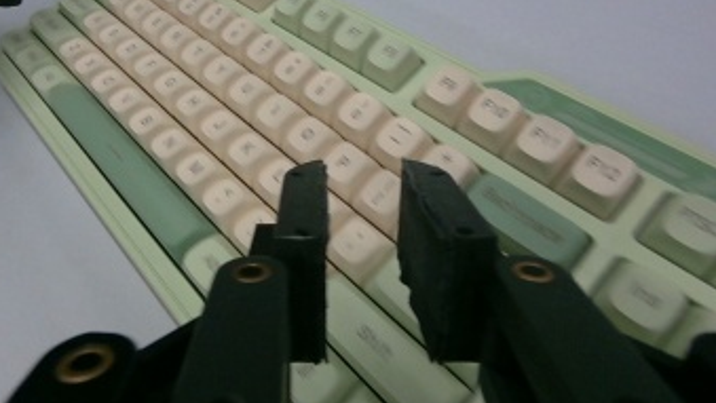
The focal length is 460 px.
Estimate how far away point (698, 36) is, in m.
0.20
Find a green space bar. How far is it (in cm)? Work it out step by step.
Pixel: (157, 199)
Edge pixels: (110, 180), (143, 151)
Apparent size = √((143 − 110)² + (180 − 151)²) = 44 px
Real size ≈ 1.7 cm
Depth = focal length × real size ÷ apparent size = 460 × 1.7 ÷ 44 = 17.8 cm
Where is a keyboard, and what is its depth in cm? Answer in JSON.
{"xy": [197, 77], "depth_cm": 20.7}
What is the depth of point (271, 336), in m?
0.06
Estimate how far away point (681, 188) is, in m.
0.14
